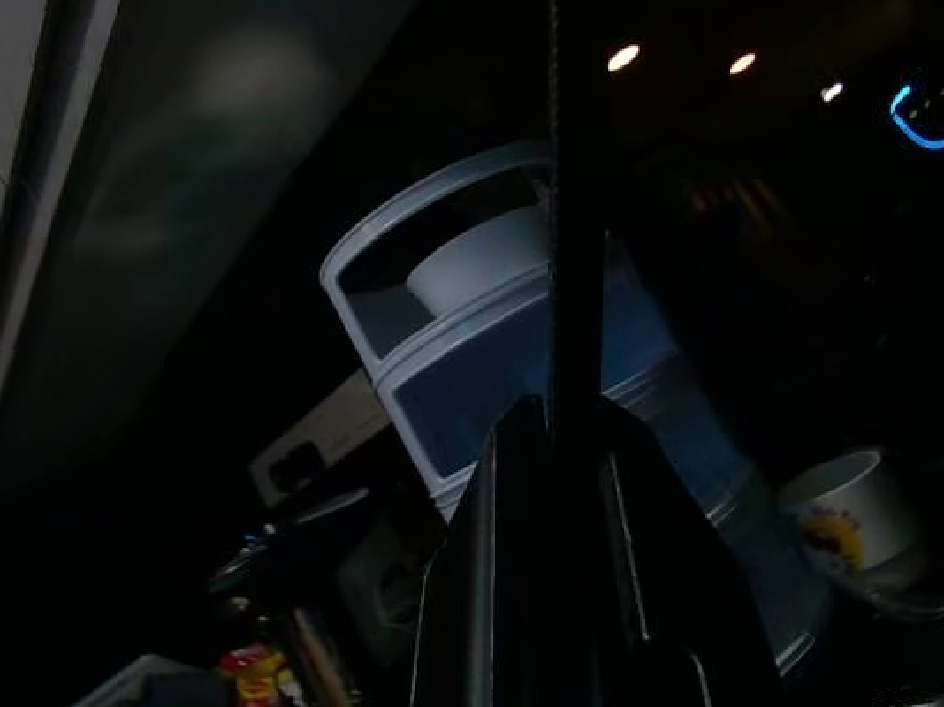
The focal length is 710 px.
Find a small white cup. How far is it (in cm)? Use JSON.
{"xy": [860, 532], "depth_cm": 47.8}
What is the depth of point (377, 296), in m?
0.589
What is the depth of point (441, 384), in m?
0.534
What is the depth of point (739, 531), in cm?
47.9
